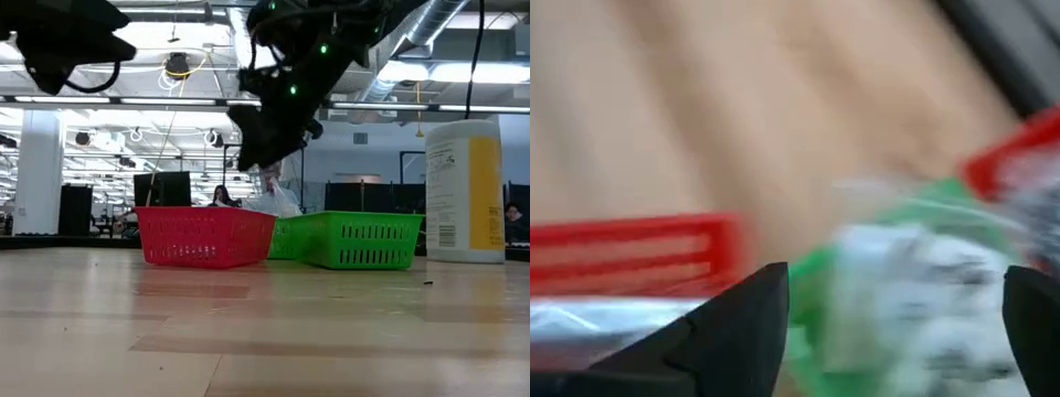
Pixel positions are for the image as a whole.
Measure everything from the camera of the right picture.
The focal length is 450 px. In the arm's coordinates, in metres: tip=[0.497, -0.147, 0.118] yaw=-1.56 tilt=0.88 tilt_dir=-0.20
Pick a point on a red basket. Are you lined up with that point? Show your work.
Red basket: pixel (564, 277)
Going straight down, the gripper lands at: (821, 352)
Offset right in the picture ≈ -0.107 m
Offset up in the picture ≈ 0.024 m
Picture right, in the arm's axes = (cos(yaw), sin(yaw)) = (cos(-1.56), sin(-1.56)) = (0.011, -1.000)
Picture up, in the arm's axes = (-sin(yaw), cos(yaw)) = (1.000, 0.011)
Move = offset right × picture right + offset up × picture up = -0.107 × (0.011, -1.000) + 0.024 × (1.000, 0.011) = (0.023, 0.107) m
New position = tip + move = (0.497, -0.147) + (0.023, 0.107) = (0.520, -0.040) m
Length of the move = √(0.023² + 0.107²) = 0.109 m
Lined up (within 0.02 m)? 0.109 ≥ 0.02, so no
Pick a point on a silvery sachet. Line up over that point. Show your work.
Silvery sachet: pixel (587, 324)
Going straight down, the gripper lands at: (821, 352)
Offset right in the picture ≈ -0.099 m
Offset up in the picture ≈ 0.009 m
Picture right, in the arm's axes = (cos(yaw), sin(yaw)) = (cos(-1.56), sin(-1.56)) = (0.011, -1.000)
Picture up, in the arm's axes = (-sin(yaw), cos(yaw)) = (1.000, 0.011)
Move = offset right × picture right + offset up × picture up = -0.099 × (0.011, -1.000) + 0.009 × (1.000, 0.011) = (0.008, 0.099) m
New position = tip + move = (0.497, -0.147) + (0.008, 0.099) = (0.505, -0.048) m
Length of the move = √(0.008² + 0.099²) = 0.099 m
Lined up before moving (within 0.02 m)? 0.099 ≥ 0.02, so no
